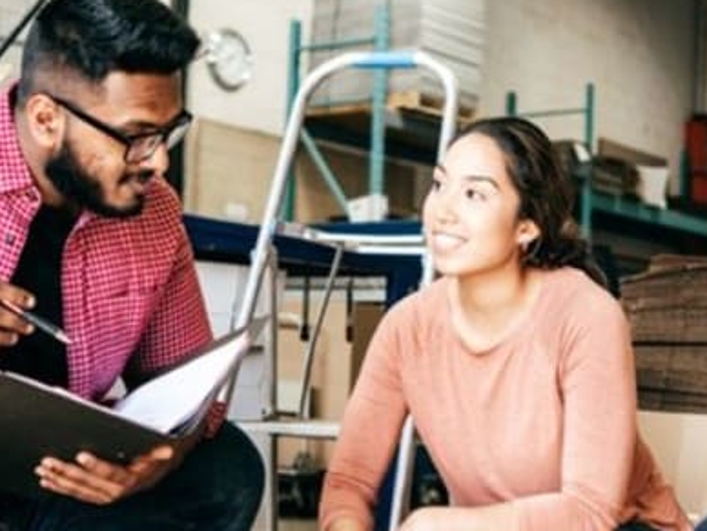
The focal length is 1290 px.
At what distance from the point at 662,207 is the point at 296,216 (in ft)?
9.37

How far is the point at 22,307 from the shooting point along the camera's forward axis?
1.48 m

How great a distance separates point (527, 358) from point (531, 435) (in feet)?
0.34

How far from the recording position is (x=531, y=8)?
8131 millimetres

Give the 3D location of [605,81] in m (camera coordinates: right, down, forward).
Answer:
(1.74, -1.28, 8.84)

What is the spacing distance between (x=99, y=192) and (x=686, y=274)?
1.75 m

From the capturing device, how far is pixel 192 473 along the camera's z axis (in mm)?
1860

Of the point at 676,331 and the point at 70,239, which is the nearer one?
the point at 70,239

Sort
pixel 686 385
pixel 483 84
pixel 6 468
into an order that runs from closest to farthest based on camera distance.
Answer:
pixel 6 468 < pixel 686 385 < pixel 483 84

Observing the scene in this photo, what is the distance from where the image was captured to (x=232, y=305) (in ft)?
9.93

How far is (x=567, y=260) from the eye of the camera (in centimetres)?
186

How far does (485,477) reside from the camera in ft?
5.73

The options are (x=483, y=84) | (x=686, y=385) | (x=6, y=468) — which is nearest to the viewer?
(x=6, y=468)

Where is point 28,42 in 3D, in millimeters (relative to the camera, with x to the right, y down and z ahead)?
(-421, -289, 1741)

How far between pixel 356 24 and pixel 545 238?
4.76 meters

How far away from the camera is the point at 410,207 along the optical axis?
7389 mm

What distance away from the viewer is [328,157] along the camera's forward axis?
271 inches

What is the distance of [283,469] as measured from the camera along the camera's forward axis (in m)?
5.57

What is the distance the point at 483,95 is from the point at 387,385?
19.5 feet

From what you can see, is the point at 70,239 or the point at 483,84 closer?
the point at 70,239

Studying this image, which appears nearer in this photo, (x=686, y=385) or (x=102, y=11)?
(x=102, y=11)

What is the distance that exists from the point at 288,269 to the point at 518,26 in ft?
16.6

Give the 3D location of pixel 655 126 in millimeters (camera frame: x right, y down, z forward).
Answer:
(2229, -1029, 9409)
